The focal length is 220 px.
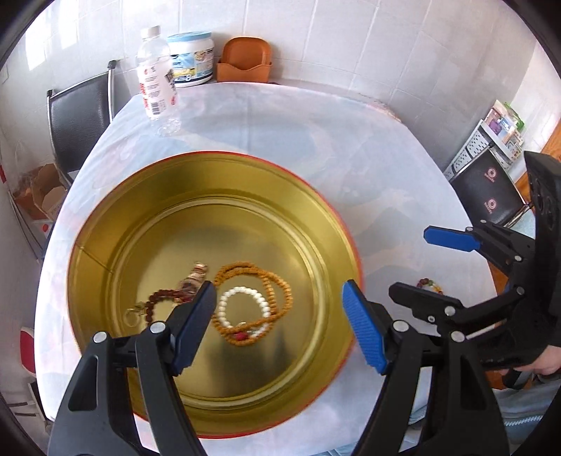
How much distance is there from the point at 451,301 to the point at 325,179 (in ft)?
0.935

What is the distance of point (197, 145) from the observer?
344 millimetres

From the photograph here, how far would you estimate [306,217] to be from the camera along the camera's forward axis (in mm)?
245

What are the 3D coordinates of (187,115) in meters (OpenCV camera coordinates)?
(-0.200, -0.250, 0.393)

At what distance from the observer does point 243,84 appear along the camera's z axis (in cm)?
49.1

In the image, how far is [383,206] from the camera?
33.7cm

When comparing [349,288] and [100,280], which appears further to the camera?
[100,280]

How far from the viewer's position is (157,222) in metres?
0.250

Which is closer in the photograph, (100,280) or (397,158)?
(100,280)

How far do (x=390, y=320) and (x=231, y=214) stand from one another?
0.234 metres

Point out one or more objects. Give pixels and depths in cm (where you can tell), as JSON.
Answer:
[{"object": "tan bead necklace", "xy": [277, 280]}, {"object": "mixed-colour bead bracelet", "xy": [429, 285]}, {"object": "tablecloth", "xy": [315, 140], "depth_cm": 40.4}, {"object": "round tin", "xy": [91, 245]}, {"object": "watch", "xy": [194, 277], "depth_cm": 21.8}, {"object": "white bead bracelet", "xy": [242, 305]}]

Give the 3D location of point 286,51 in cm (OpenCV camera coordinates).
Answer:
(2.7, -56.6, 50.6)

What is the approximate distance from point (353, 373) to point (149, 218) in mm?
315

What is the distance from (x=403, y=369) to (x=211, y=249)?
231mm

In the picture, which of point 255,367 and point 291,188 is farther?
point 291,188

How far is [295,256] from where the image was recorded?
0.258 metres

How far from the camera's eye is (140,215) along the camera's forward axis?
0.761 ft

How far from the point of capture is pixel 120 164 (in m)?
0.298
